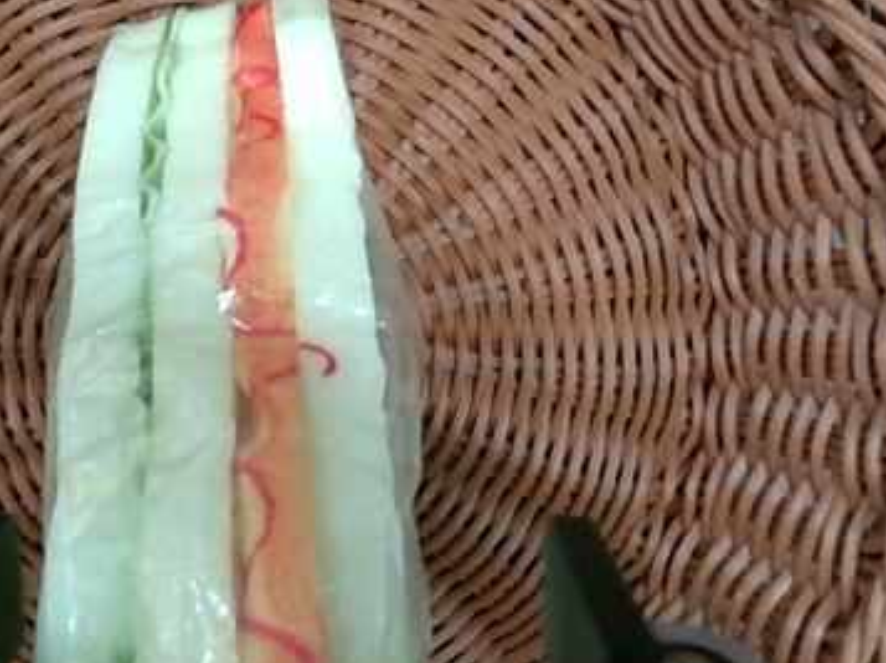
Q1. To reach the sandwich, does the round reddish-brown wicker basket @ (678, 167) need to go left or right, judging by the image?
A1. left

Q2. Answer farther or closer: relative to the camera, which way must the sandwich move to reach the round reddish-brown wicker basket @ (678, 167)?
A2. farther

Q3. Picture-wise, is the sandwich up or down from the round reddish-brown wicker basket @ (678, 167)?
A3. down

